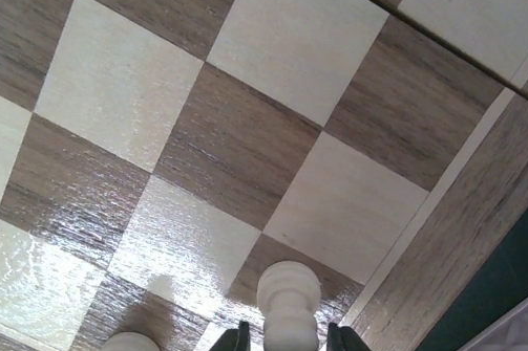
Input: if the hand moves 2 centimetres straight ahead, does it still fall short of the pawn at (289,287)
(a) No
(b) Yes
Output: a
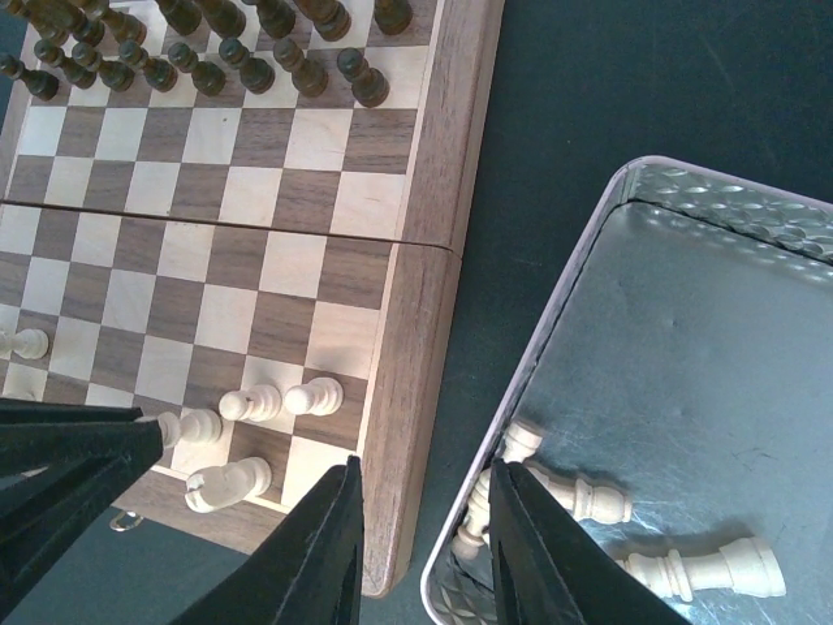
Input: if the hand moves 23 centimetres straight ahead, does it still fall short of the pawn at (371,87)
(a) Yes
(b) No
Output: b
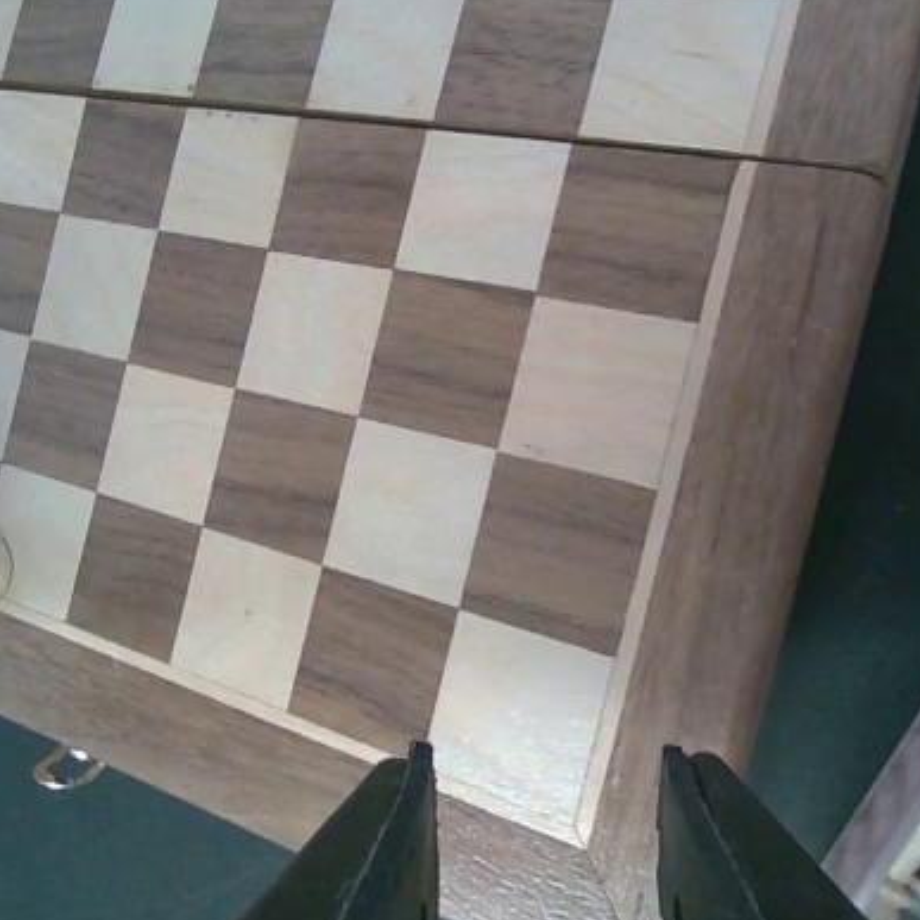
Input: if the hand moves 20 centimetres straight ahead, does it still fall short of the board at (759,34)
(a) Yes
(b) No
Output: b
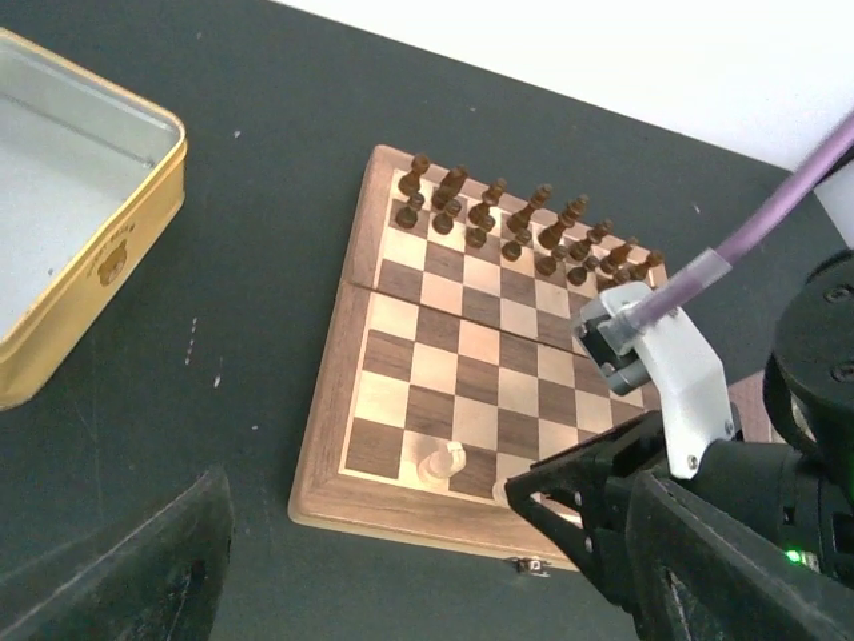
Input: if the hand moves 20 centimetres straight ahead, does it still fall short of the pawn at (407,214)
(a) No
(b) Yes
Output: b
